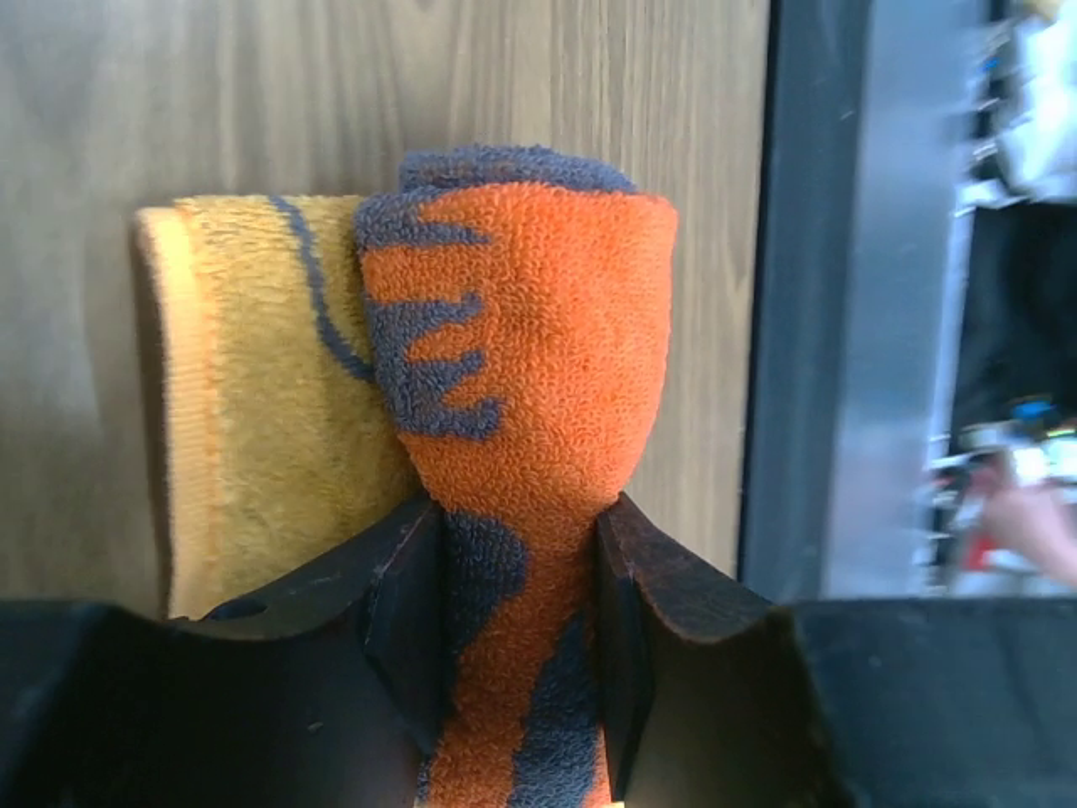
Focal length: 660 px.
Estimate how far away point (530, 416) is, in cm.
11.0
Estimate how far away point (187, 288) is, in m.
0.099
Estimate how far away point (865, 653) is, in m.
0.032
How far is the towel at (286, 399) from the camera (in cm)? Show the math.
True size ≈ 3.5 cm
Opposite edges: (165, 410), (378, 392)
Apparent size = √((378 - 165)² + (410 - 392)²) = 214 px
Distance = focal length × true size / apparent size = 660 × 3.5 / 214 = 10.8 cm
